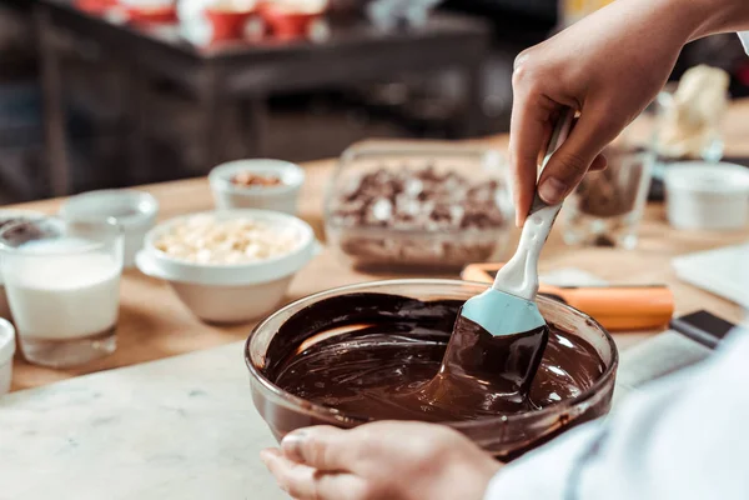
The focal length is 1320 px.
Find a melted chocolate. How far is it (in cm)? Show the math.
Pixel: (411, 359)
Edges: (269, 349), (598, 376)
Apparent size = √((598 - 269)² + (376 - 349)²) = 330 px
Real size ≈ 20.7 cm
Depth = focal length × real size / apparent size = 1320 × 20.7 / 330 = 82.8 cm
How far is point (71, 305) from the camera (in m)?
0.949
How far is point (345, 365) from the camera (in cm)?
83.8
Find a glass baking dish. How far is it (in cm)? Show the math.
Pixel: (417, 206)
Edges: (325, 206), (509, 204)
Apparent size = √((509 - 325)² + (206 - 204)²) = 184 px
Real size ≈ 16.0 cm
Depth = focal length × real size / apparent size = 1320 × 16.0 / 184 = 114.8 cm
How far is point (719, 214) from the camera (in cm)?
123.2
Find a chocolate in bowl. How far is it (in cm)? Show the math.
Pixel: (430, 330)
Edges: (247, 350), (612, 378)
Apparent size = √((612 - 247)² + (378 - 350)²) = 366 px
Real size ≈ 22.5 cm
Depth = focal length × real size / apparent size = 1320 × 22.5 / 366 = 81.1 cm
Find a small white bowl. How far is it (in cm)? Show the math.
Pixel: (230, 278)
Edges: (144, 273), (308, 261)
Apparent size = √((308 - 144)² + (273 - 261)²) = 164 px
Real size ≈ 12.5 cm
Depth = focal length × real size / apparent size = 1320 × 12.5 / 164 = 100.6 cm
